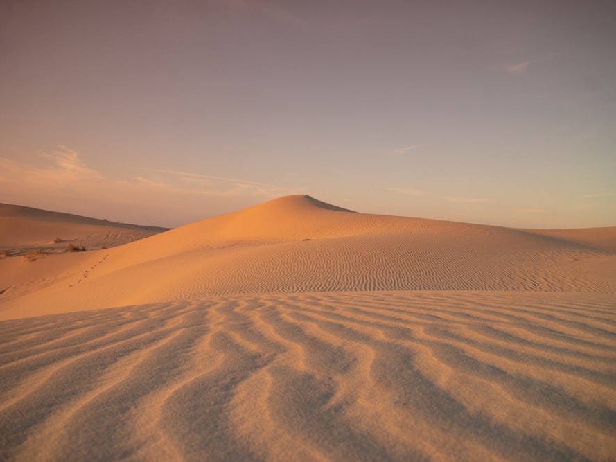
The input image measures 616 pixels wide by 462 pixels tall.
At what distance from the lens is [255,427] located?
4.90 feet

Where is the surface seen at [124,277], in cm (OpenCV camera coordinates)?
(-651, 165, 1224)

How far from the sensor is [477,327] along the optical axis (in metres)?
2.98

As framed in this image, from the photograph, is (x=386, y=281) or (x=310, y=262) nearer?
(x=386, y=281)

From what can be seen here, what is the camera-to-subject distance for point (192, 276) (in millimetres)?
10400

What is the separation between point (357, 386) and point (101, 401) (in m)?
1.28

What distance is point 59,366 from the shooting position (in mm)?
2102

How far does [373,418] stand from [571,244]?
20151 millimetres

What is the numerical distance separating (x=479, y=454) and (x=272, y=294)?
5.51 metres

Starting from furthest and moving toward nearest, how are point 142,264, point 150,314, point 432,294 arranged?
point 142,264 > point 432,294 > point 150,314

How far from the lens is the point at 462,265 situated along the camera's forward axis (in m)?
11.3

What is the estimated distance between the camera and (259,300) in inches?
215

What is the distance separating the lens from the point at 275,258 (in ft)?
39.8

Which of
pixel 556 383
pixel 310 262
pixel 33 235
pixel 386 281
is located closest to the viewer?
pixel 556 383

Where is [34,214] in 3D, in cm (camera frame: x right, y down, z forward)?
(-4345, -260, 5456)

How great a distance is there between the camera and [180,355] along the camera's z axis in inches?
92.5

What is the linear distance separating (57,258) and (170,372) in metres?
20.4

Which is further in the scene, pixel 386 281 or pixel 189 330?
pixel 386 281

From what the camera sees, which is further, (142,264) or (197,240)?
(197,240)

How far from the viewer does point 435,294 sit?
5.57 metres

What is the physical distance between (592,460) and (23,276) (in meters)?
19.9

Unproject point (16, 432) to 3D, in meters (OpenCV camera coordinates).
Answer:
(-1.22, 0.84, 1.44)

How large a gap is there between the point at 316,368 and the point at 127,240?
116ft
